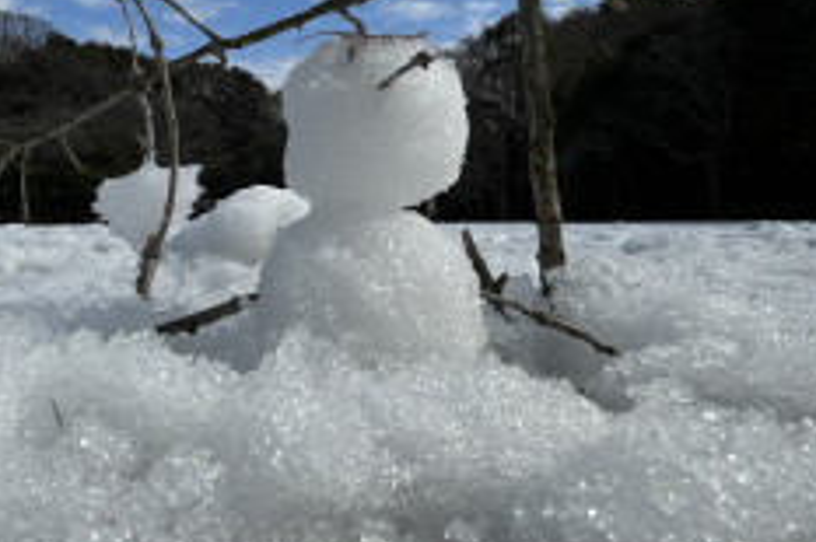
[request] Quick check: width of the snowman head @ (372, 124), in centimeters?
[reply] about 6.9 cm
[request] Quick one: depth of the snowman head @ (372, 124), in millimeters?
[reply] about 417 mm
